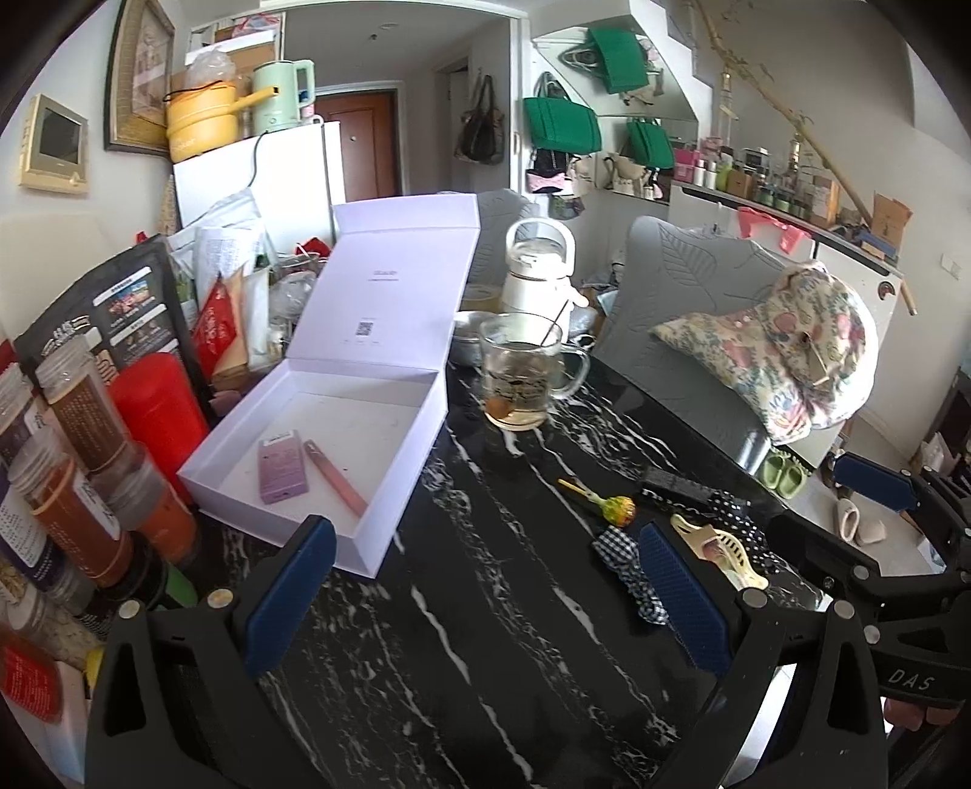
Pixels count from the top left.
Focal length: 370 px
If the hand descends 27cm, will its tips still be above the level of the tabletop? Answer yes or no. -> No.
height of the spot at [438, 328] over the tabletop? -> Roughly 9.1cm.
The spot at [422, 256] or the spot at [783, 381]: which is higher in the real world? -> The spot at [422, 256].
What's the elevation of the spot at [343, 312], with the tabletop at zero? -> Roughly 10.1cm.
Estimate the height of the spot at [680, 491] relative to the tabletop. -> Roughly 2.1cm.
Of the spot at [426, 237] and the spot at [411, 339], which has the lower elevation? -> The spot at [411, 339].
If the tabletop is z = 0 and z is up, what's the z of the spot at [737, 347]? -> Roughly 7.8cm.
